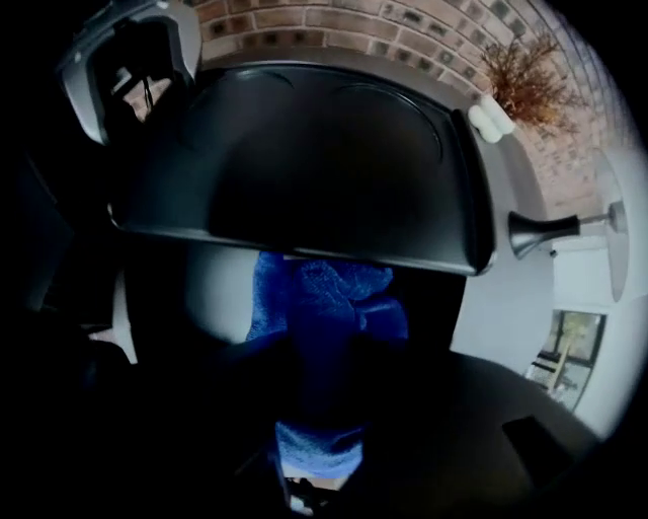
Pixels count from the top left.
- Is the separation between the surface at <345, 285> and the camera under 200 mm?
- yep
